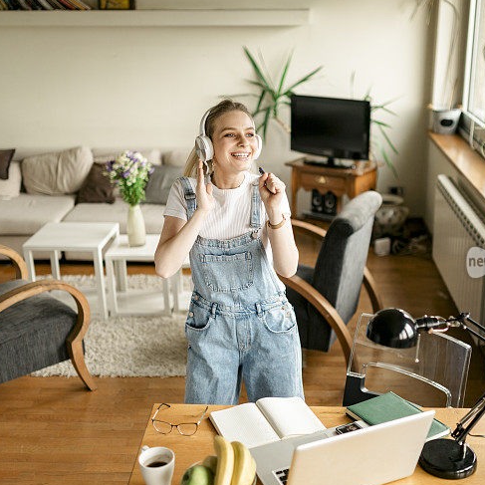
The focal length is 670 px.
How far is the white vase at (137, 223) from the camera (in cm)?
409.8
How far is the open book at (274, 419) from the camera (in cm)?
169.7
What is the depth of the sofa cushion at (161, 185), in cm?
522.7
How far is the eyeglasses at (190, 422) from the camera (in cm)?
170.7
